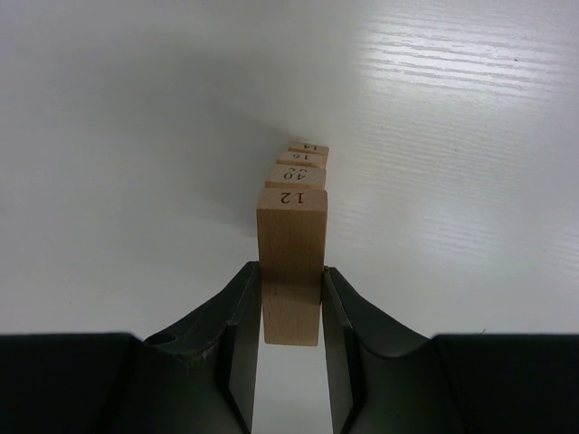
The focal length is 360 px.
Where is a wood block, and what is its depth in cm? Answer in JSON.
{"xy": [292, 158], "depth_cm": 19.2}
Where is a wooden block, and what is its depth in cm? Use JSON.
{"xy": [292, 216], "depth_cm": 12.5}
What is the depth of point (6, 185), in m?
0.26
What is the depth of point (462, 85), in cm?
20.0
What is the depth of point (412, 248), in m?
0.25
